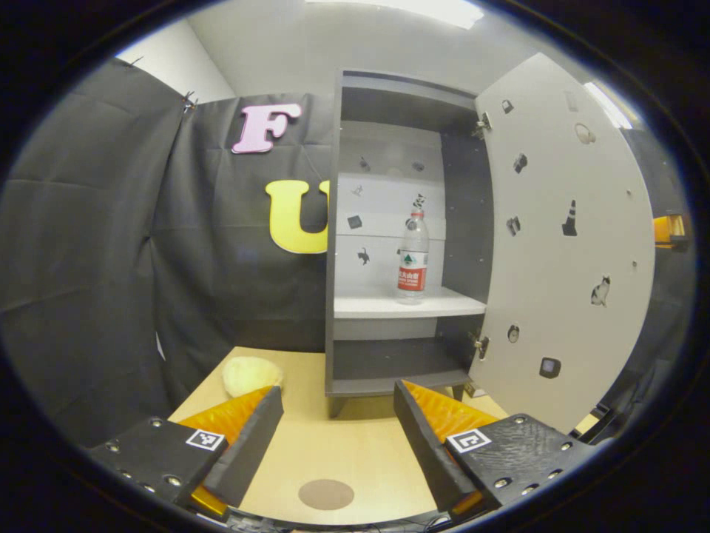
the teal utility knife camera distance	No teal utility knife visible.
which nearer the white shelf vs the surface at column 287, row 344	The white shelf.
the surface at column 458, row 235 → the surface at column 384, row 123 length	50.1 cm.
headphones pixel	Headphones not visible.
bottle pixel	column 413, row 257
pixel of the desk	column 340, row 444
